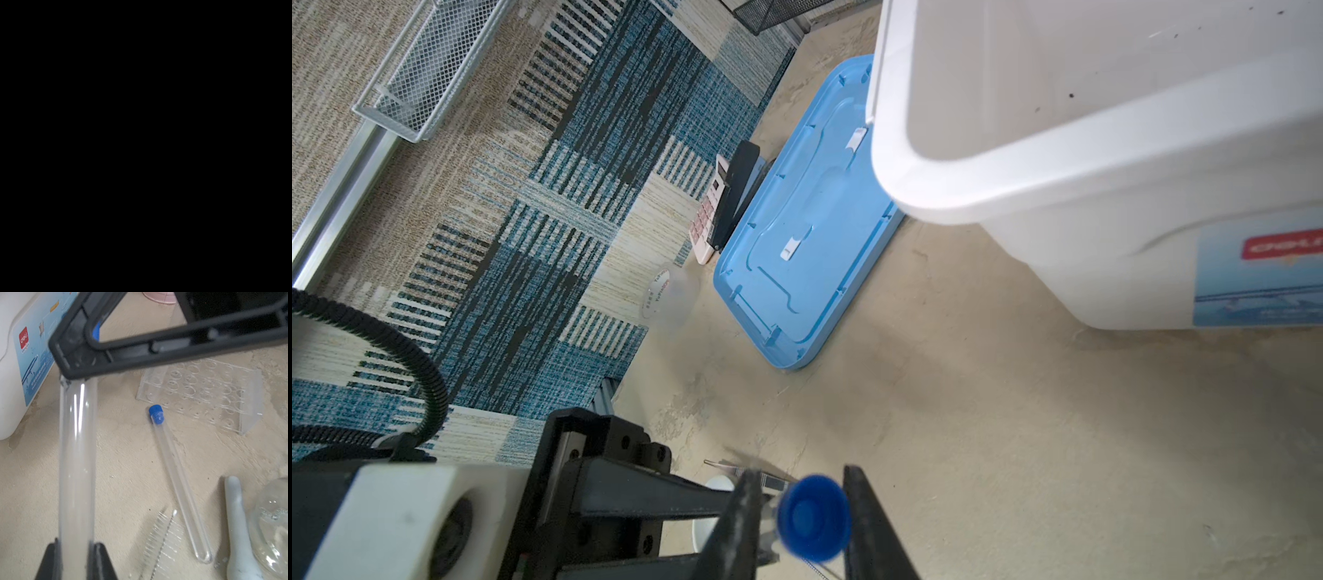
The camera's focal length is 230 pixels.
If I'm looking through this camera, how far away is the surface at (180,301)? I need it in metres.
Approx. 0.109 m
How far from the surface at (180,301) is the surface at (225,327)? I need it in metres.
Approx. 0.047 m
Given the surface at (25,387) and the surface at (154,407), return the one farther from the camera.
The surface at (154,407)
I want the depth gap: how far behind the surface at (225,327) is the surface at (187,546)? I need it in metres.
Approx. 0.158 m
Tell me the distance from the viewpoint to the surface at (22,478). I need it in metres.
Approx. 0.219 m
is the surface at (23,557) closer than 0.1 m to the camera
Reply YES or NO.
NO
